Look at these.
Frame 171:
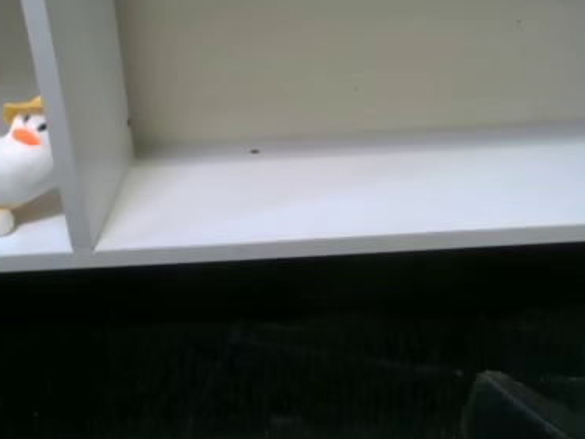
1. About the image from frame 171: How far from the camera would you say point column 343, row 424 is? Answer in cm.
30.2 cm or so.
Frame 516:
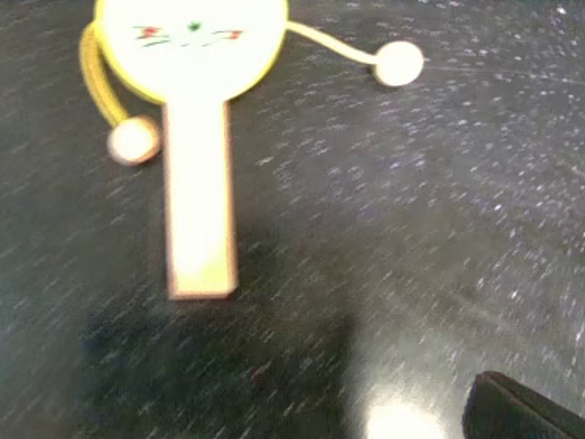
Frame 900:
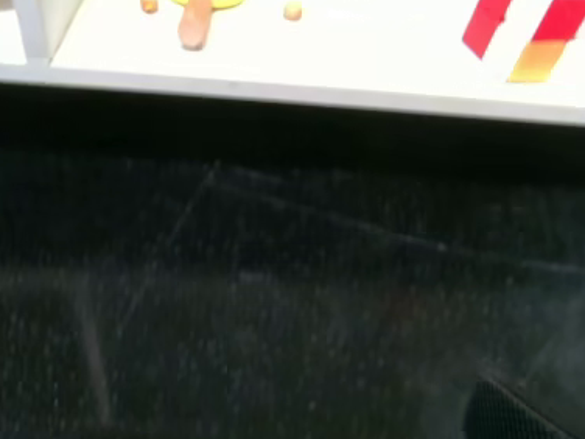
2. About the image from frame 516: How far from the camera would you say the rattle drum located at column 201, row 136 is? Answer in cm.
The depth is 13.1 cm.
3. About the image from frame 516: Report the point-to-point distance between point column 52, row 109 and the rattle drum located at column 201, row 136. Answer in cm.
4.7 cm or so.
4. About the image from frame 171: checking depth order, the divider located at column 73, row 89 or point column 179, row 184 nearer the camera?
The divider located at column 73, row 89 is closer to the camera.
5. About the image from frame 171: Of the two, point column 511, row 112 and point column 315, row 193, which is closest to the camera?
Point column 315, row 193 is the nearer one.
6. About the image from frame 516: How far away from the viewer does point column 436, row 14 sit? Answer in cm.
Its depth is about 15.9 cm.
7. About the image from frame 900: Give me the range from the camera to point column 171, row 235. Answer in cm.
Approximately 29.2 cm.
